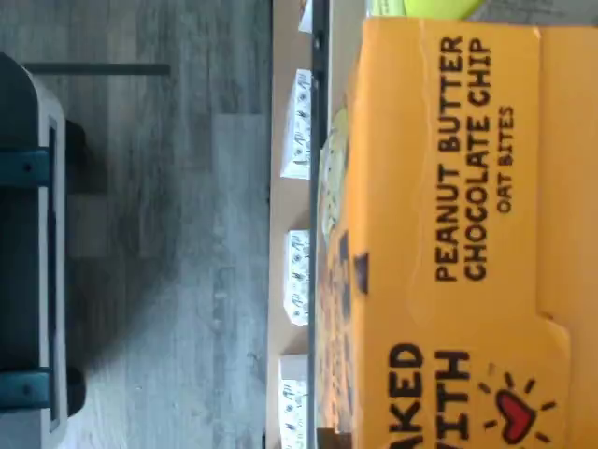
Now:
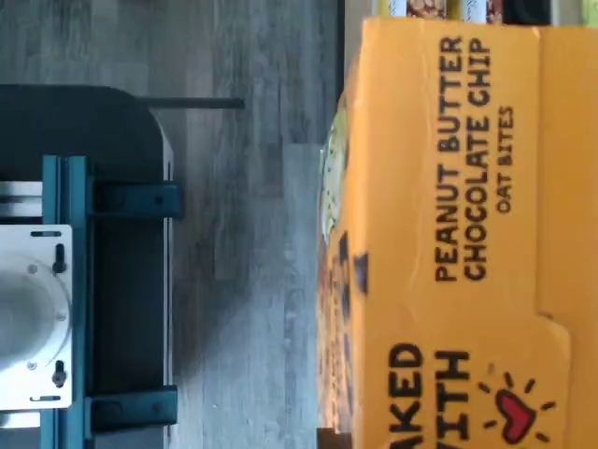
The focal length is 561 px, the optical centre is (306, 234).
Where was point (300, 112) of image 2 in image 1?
[231, 79]
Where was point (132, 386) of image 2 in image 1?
[4, 368]
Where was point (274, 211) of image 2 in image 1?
[203, 185]
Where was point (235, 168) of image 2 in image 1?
[161, 139]
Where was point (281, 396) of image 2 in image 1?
[210, 378]
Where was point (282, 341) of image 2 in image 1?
[211, 322]
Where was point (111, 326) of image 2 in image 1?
out of view
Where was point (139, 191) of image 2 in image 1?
[7, 156]
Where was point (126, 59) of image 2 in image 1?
[44, 23]
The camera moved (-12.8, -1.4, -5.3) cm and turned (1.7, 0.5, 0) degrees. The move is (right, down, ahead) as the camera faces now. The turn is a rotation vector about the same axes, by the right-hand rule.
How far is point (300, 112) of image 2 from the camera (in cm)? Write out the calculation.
Same point in image 1: (231, 79)
Lens distortion: small
With the camera's turn undone = (231, 79) rotated by (-1.7, -0.5, 0) degrees = (227, 97)
Shift in x = 227 − 300 = -73 px
Pixels from centre = 227 − 306 = -79 px
Depth = (focal length × move right − pixels from centre × move ahead) ÷ shift = (561 × (-12.8) − (-79) × (-5.3)) ÷ (-73) = (-7180.8 − 418.7) ÷ (-73) = -7599.5 ÷ (-73) = 104.1 cm
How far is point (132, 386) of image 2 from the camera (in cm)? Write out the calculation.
Same point in image 1: (4, 368)
Lens distortion: small
With the camera's turn undone = (4, 368) rotated by (-1.7, -0.5, 0) degrees = (-5, 386)
Shift in x = -5 − 132 = -137 px
Pixels from centre = -5 − 306 = -311 px
Depth = (focal length × move right − pixels from centre × move ahead) ÷ shift = (561 × (-12.8) − (-311) × (-5.3)) ÷ (-137) = (-7180.8 − 1648.3) ÷ (-137) = -8829.1 ÷ (-137) = 64.4 cm
